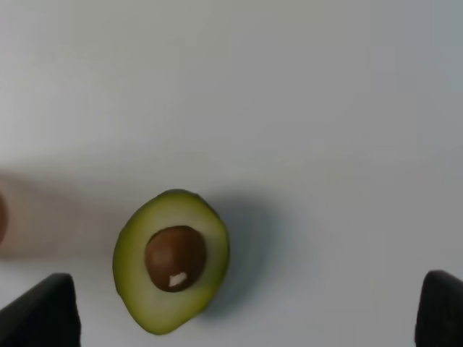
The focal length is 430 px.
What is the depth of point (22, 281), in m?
0.297
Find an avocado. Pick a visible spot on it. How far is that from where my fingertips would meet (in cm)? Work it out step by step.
Where the fingertips would meet: at (247, 288), depth ≈ 12.0 cm
Avocado: at (171, 256), depth ≈ 23.8 cm
Forward = object depth − fingertip depth = 23.8 − 12.0 = 11.8 cm
Right of the fingertips ≈ -3.7 cm
Down from the fingertips ≈ 1.3 cm
Straight-line distance = √(forward² + right² + down²) = √(11.8² + (-3.7)² + 1.3²) = 12.4 cm
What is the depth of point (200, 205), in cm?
24.7
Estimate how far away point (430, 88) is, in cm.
26.7
